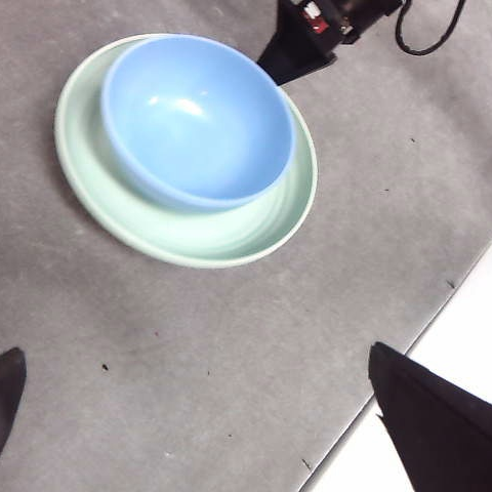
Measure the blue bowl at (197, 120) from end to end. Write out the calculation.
Actual span ≈ 14.2 cm
Opposite edges: (162, 37), (233, 206)
Apparent span = √((233 - 162)² + (206 - 37)²) = 183 px
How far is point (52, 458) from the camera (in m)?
0.295
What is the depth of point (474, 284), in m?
0.438
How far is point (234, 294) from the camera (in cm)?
37.2
